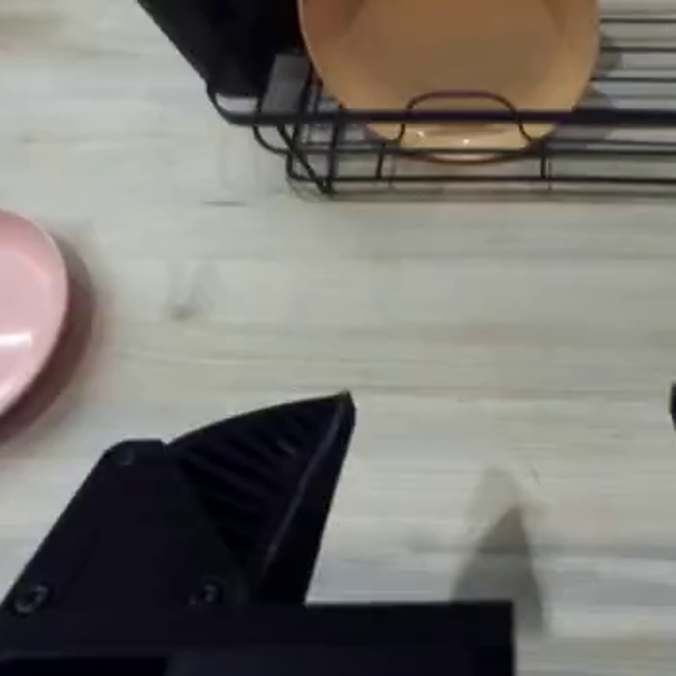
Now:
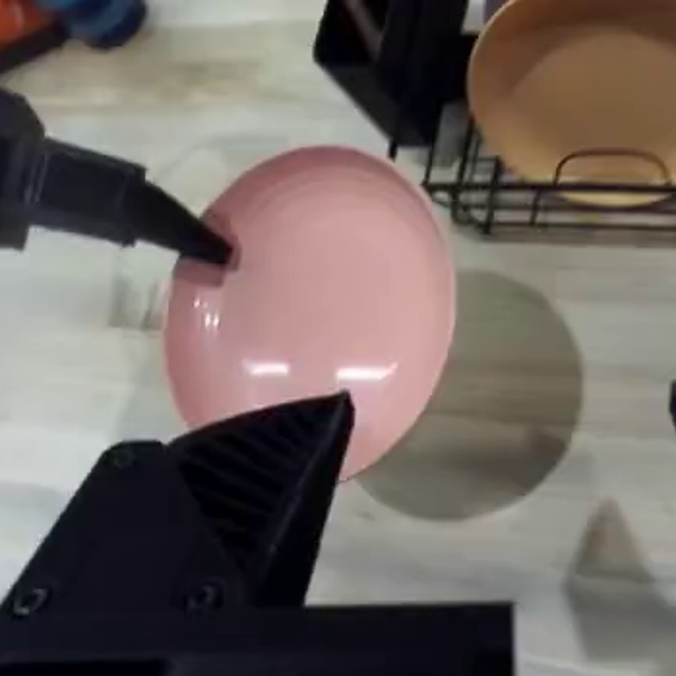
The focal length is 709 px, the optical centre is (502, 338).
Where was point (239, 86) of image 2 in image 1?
[34, 41]
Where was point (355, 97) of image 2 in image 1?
[167, 30]
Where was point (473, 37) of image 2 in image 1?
out of view
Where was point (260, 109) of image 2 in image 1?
[60, 66]
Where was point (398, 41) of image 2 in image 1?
out of view
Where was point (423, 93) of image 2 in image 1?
[249, 34]
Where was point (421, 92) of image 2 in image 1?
[246, 31]
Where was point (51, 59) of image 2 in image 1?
out of view
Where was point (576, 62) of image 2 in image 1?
out of view
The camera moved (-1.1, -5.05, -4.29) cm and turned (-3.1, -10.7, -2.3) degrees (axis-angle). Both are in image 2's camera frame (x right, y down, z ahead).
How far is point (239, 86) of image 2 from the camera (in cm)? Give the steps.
Match in image 1: (34, 41)
Lens distortion: small
Corrected for the turn = (34, 41) rotated by (3.1, 10.7, 2.3) degrees = (208, 11)
Shift in y = 11 - 86 = -75 px
Pixels from centre = 11 - 338 = -327 px
Depth = (focal length × move down - pixels from centre × move ahead) / shift = (709 × (-5.05) - (-327) × (-4.29)) / (-75) = (-3580.45 - 1402.83) / (-75) = -4983.28 / (-75) = 66.4 cm
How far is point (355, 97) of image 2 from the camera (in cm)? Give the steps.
Match in image 1: (167, 30)
Lens distortion: small
Corrected for the turn = (167, 30) rotated by (3.1, 10.7, 2.3) degrees = (324, -5)
Shift in y = -5 - 97 = -102 px
Pixels from centre = -5 - 338 = -343 px
Depth = (focal length × move down - pixels from centre × move ahead) / shift = (709 × (-5.05) - (-343) × (-4.29)) / (-102) = (-3580.45 - 1471.47) / (-102) = -5051.92 / (-102) = 49.5 cm
